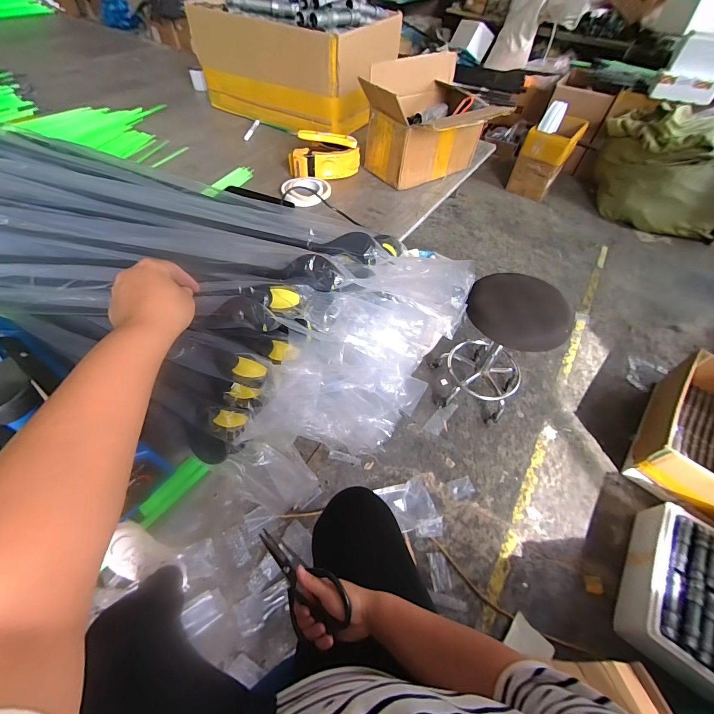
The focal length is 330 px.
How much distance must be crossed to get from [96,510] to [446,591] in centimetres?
100.9

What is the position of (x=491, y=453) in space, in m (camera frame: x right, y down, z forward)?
(0.474, 0.339, 1.173)

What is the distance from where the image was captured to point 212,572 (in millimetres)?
952

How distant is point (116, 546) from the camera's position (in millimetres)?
779

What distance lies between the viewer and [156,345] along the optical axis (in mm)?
281

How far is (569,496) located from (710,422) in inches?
18.81

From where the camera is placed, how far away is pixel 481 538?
101.2 centimetres

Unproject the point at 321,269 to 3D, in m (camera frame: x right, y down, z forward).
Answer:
(-0.042, -0.103, 0.394)

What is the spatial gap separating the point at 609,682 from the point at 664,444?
64.3cm

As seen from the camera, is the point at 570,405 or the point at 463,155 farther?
the point at 570,405

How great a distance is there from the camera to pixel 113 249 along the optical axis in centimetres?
44.1

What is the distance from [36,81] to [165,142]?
2.064 ft

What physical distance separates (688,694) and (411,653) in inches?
34.04

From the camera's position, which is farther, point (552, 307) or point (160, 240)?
point (552, 307)

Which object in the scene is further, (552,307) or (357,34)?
(552,307)

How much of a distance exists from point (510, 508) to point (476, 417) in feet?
1.075

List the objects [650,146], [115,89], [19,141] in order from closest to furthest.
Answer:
1. [19,141]
2. [115,89]
3. [650,146]

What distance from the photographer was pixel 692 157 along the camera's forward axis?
5.405 ft

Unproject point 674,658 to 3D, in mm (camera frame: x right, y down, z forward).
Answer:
(711, 675, 746)

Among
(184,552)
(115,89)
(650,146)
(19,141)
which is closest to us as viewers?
(19,141)

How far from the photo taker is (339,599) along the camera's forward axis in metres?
0.434

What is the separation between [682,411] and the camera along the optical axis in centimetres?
103.0

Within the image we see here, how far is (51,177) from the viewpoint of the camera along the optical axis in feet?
1.921
